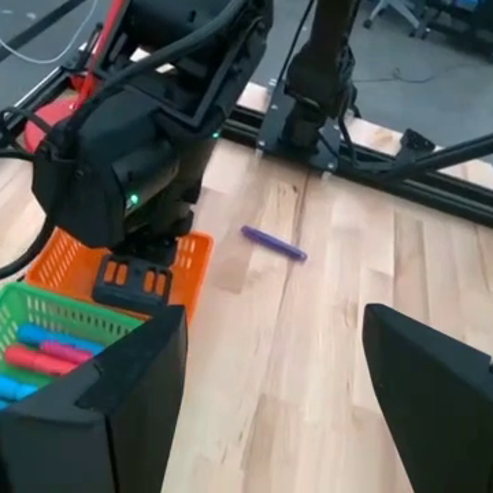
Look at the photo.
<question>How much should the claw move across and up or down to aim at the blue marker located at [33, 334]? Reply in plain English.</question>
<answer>0.198m to the left and 0.154m down to line up with the blue marker located at [33, 334].</answer>
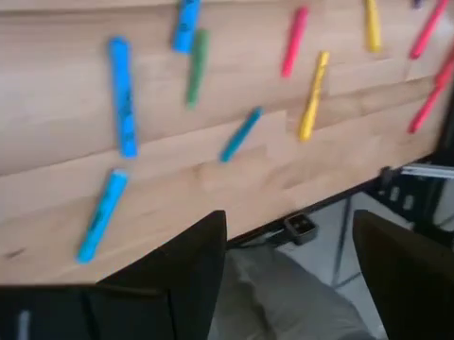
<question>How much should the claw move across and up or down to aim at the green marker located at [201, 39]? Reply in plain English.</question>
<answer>0.080m to the left and 0.079m up to line up with the green marker located at [201, 39].</answer>
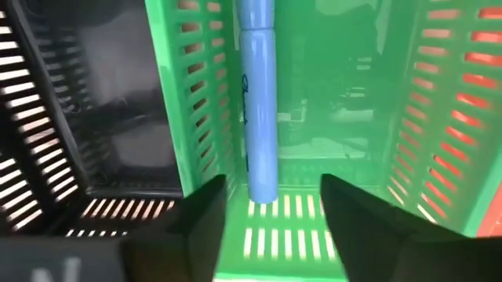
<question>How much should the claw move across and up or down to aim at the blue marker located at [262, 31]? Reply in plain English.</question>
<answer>0.006m to the left and 0.063m up to line up with the blue marker located at [262, 31].</answer>
